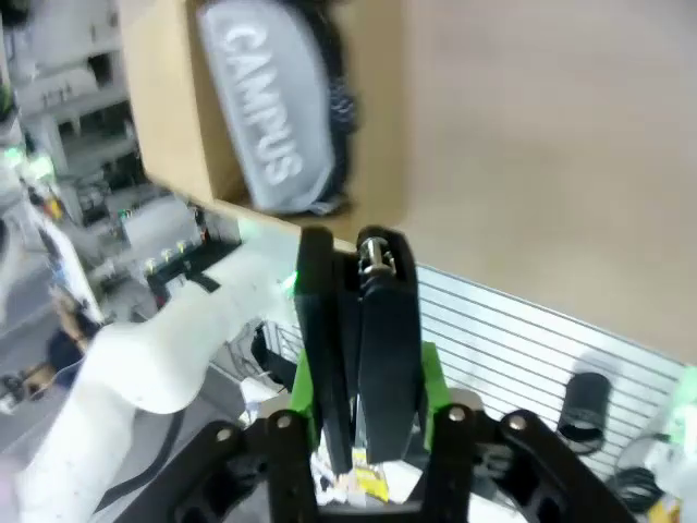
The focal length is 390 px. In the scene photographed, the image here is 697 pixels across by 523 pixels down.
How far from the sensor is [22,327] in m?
3.333

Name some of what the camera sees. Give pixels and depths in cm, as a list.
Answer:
- box (162, 121): 40.8 cm
- black stapler (376, 306): 10.4 cm
- pencil case (267, 109): 32.8 cm

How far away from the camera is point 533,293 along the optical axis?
1.106 ft

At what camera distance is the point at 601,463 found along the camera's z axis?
0.532 m

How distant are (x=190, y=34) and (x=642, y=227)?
0.433 metres

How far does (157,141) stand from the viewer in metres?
0.443

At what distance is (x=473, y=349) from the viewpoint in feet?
1.945

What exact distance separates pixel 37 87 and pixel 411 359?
3423mm

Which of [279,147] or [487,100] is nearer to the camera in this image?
[487,100]

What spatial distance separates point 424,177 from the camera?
345mm

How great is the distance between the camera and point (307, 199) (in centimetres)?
36.8

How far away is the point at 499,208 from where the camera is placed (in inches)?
12.53

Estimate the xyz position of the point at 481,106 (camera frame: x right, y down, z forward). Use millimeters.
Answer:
(106, -130, 282)

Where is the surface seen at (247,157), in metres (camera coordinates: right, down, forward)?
(-0.093, -0.102, 0.343)

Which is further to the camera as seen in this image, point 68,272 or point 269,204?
point 68,272

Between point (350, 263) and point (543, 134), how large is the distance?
0.774 feet

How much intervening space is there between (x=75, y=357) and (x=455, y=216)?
2.497m

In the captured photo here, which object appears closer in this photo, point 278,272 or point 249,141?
point 249,141
